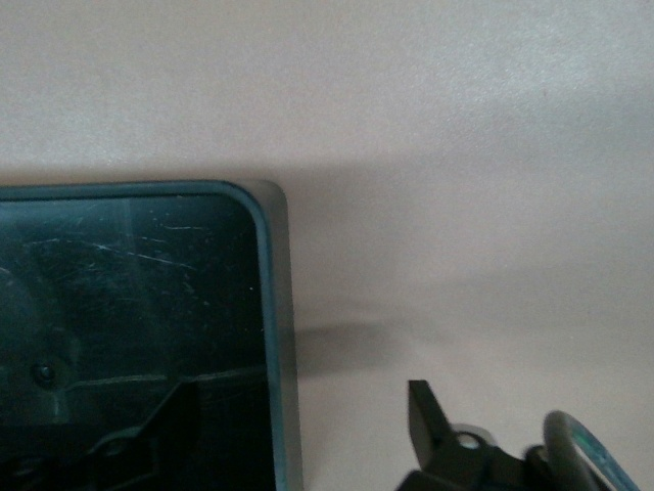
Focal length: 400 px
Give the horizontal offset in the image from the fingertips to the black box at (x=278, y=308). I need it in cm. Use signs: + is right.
-1.0
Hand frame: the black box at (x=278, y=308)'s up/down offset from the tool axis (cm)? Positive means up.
+3.5
